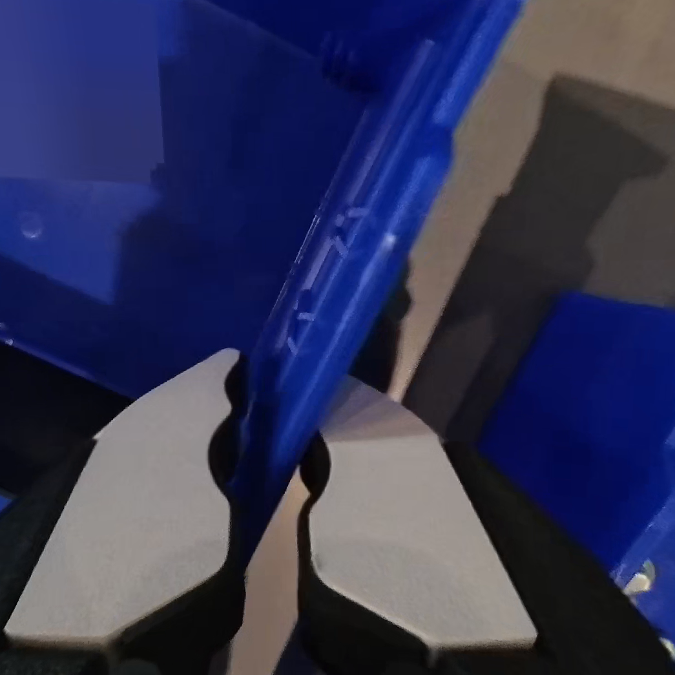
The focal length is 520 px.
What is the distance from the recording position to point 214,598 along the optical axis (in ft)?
0.21

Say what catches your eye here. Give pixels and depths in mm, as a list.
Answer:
- blue bin (327,315): 99 mm

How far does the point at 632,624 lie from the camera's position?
0.214 ft

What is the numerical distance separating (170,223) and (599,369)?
140mm

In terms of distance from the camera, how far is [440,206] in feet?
0.61

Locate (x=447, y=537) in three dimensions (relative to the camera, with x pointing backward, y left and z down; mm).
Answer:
(-75, -15, 30)

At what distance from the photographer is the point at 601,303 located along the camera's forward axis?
0.16 m

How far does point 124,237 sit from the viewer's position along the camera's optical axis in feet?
0.60

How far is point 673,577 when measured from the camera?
226 mm

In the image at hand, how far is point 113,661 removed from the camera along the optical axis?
0.05 metres

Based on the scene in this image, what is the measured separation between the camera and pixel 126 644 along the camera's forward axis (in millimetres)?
55

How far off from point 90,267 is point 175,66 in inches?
2.83

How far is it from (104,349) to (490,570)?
16.6 centimetres

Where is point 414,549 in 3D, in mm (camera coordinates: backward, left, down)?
(-73, -10, 30)
